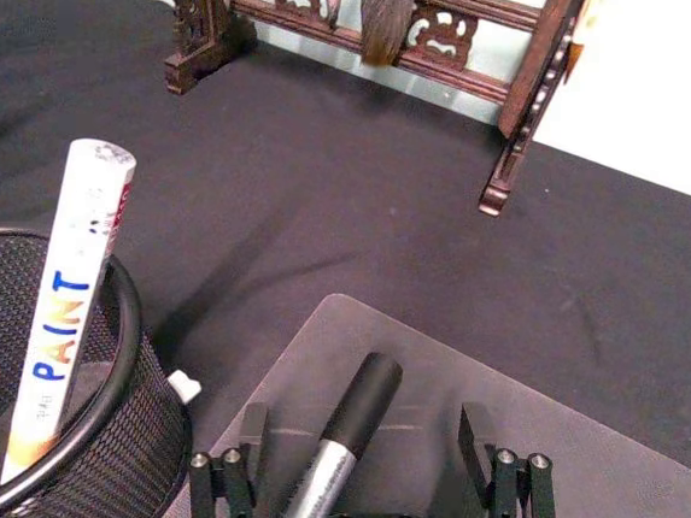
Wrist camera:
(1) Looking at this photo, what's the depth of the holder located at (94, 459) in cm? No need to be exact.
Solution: around 12 cm
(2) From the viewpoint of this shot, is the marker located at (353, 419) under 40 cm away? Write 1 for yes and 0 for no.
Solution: 1
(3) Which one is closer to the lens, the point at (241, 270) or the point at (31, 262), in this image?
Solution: the point at (31, 262)
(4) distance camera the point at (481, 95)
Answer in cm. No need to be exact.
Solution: around 30 cm
